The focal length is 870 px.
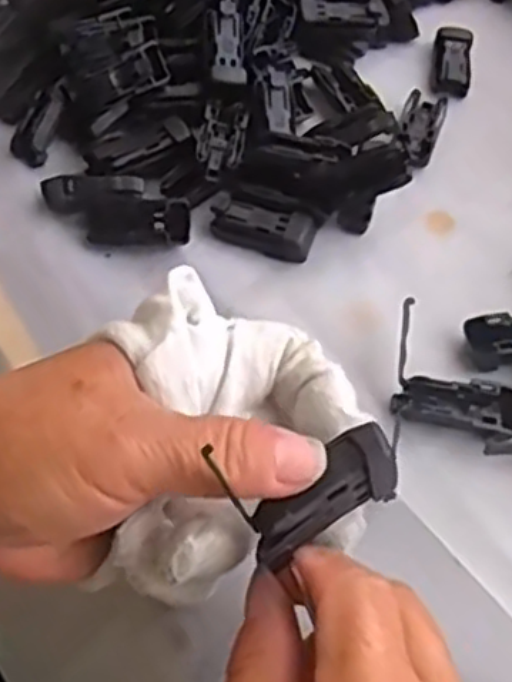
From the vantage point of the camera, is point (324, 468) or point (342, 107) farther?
point (342, 107)

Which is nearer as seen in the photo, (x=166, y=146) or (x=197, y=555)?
(x=197, y=555)

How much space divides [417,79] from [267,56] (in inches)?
3.56

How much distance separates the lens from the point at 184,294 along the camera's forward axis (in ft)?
0.87

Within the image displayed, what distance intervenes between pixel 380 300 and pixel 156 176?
0.397 ft

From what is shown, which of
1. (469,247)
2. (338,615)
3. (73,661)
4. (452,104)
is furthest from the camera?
(452,104)

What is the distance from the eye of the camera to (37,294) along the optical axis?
37.9 centimetres

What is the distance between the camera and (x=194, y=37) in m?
0.44

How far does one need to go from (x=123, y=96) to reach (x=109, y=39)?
31 mm

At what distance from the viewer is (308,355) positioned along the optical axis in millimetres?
279

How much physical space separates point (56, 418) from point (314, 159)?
202 mm

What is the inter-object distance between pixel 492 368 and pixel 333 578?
6.21 inches

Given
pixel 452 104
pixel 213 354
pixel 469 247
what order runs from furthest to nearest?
pixel 452 104
pixel 469 247
pixel 213 354

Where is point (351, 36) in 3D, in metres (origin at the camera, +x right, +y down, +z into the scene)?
(0.053, -0.168, 0.460)

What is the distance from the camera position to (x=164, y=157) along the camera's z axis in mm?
404

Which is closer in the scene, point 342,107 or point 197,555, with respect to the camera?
point 197,555

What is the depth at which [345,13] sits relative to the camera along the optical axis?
0.46 metres

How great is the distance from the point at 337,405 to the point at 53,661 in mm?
149

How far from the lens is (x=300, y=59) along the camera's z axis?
0.46 m

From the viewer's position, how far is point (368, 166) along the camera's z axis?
38.0 centimetres

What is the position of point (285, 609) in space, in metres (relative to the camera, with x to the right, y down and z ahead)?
(0.008, 0.075, 0.256)

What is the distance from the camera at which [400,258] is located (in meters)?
0.40

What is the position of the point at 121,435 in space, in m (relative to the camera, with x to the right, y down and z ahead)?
(-0.036, 0.025, 0.237)
